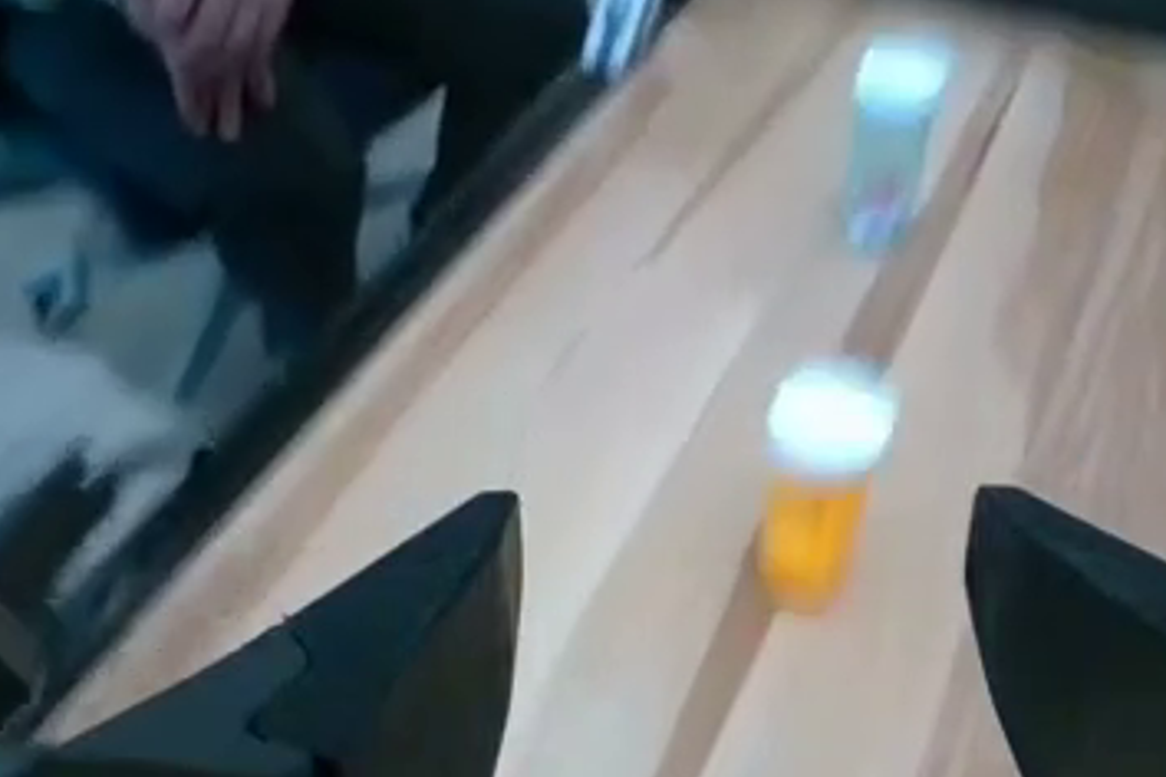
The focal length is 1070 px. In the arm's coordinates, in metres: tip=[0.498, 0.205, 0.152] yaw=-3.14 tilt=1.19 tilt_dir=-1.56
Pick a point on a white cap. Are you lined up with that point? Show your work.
White cap: pixel (838, 403)
Going straight down, the gripper lands: below the image
Gap right in the image ≈ 0.028 m
Gap up in the image ≈ 0.097 m
Image right, in the arm's axes = (cos(yaw), sin(yaw)) = (cos(-3.14), sin(-3.14)) = (-1.000, -0.002)
Image up, in the arm's axes = (-sin(yaw), cos(yaw)) = (0.002, -1.000)
Move = gap right × image right + gap up × image up = 0.028 × (-1.000, -0.002) + 0.097 × (0.002, -1.000) = (-0.028, -0.097) m
Target = tip + move = (0.498, 0.205) + (-0.028, -0.097) = (0.470, 0.108) m
Length of the move = √((-0.028)² + (-0.097)²) = 0.101 m
Lined up (within 0.02 m)? 0.101 ≥ 0.02, so no
